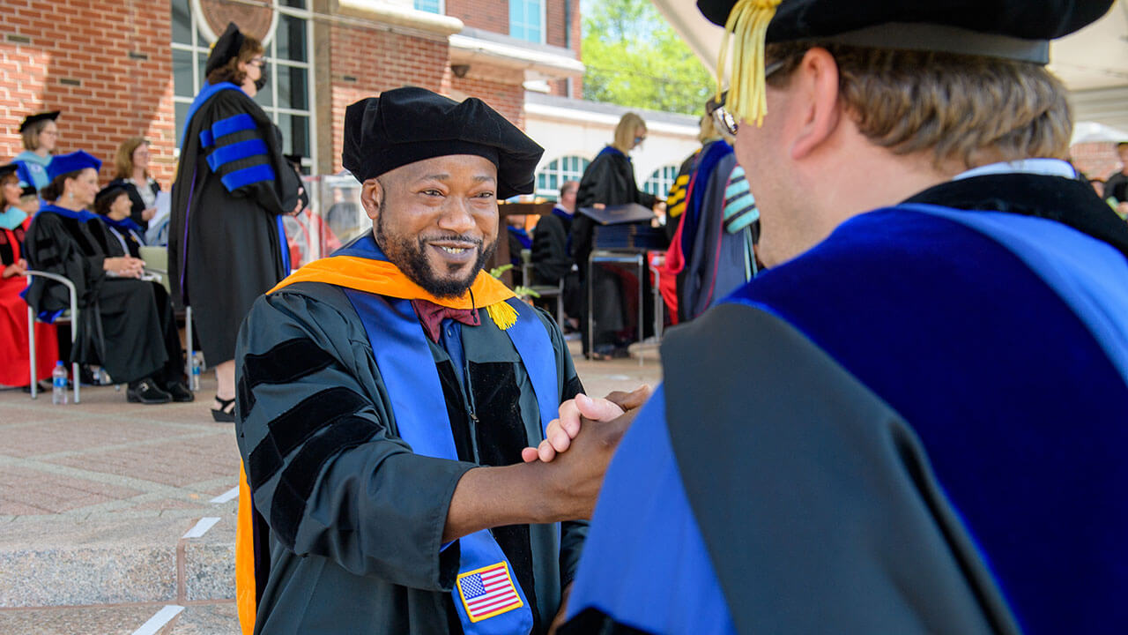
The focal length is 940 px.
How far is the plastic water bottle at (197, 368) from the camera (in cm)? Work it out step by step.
Opposite edges: (197, 351), (195, 391)
Physical size ≈ 32.6 cm
Apparent size = sqrt((197 - 195)^2 + (391 - 351)^2) = 40 px
Depth = focal length * physical size / apparent size = 940 * 32.6 / 40 = 766.1 cm
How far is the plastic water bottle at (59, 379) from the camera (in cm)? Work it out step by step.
Opposite edges: (59, 360), (60, 404)
Physical size ≈ 31.7 cm
Apparent size = sqrt((60 - 59)^2 + (404 - 360)^2) = 44 px
Depth = focal length * physical size / apparent size = 940 * 31.7 / 44 = 677.2 cm
